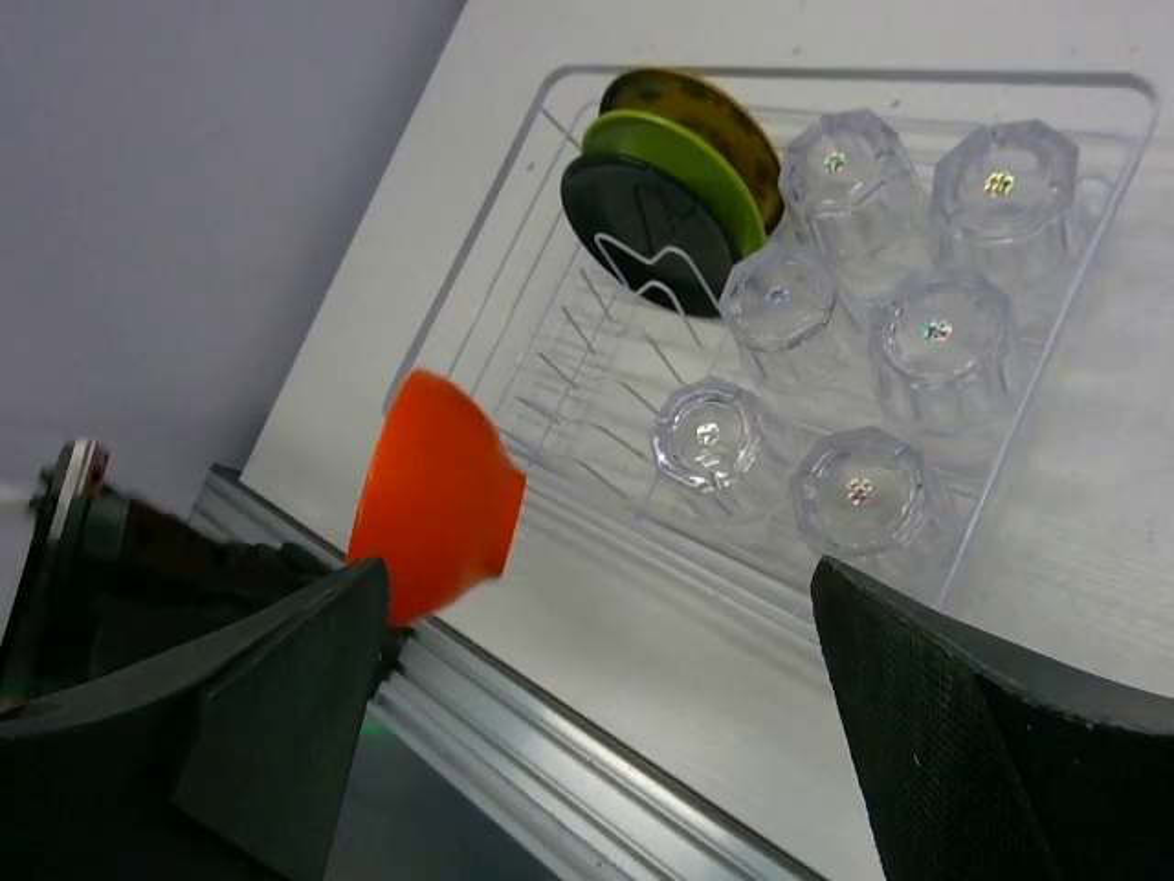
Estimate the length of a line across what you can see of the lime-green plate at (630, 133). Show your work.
Physical size ~ 12.3 cm
Edges: (599, 117), (761, 222)
Size in pixels = sqrt((761 - 599)**2 + (222 - 117)**2) = 193 px
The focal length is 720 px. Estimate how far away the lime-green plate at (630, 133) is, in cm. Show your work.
Distance from the camera = focal length * physical size / size in pixels = 720 * 12.3 / 193 = 45.9 cm
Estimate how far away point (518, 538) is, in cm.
58.0
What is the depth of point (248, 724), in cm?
9.0
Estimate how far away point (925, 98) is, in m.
0.501
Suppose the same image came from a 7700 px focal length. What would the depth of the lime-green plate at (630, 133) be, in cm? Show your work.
Distance from the camera = focal length * physical size / size in pixels = 7700 * 12.3 / 193 = 490.7 cm
